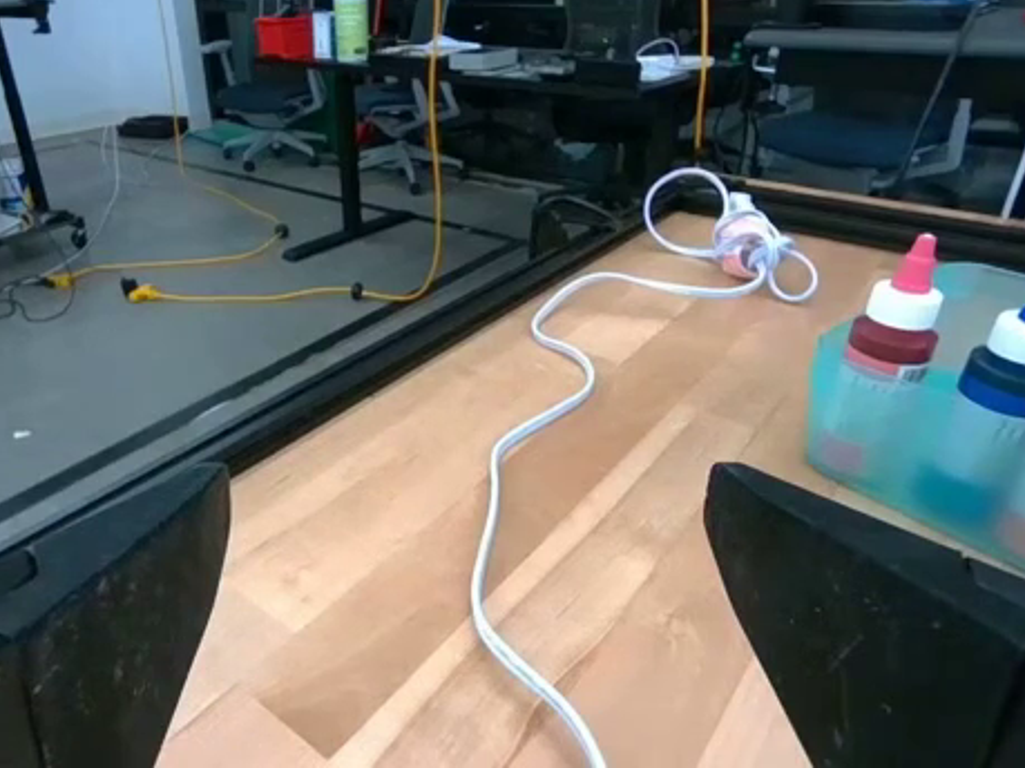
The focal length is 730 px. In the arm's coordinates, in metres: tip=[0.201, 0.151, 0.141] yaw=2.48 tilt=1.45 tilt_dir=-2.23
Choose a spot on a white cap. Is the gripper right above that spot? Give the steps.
White cap: pixel (905, 311)
Going straight down, the gripper lands: below the image
Offset right in the image ≈ 0.210 m
Offset up in the image ≈ 0.207 m
Image right, in the arm's axes = (cos(yaw), sin(yaw)) = (cos(2.48), sin(2.48)) = (-0.789, 0.614)
Image up, in the arm's axes = (-sin(yaw), cos(yaw)) = (-0.614, -0.789)
Move = offset right · image right + offset up · image up = 0.210 · (-0.789, 0.614) + 0.207 · (-0.614, -0.789) = (-0.293, -0.034) m
Target = tip + move = (0.201, 0.151) + (-0.293, -0.034) = (-0.092, 0.117) m
Distance to move = √((-0.293)² + (-0.034)²) = 0.295 m
Lined up (within 0.02 m)? 0.295 ≥ 0.02, so no
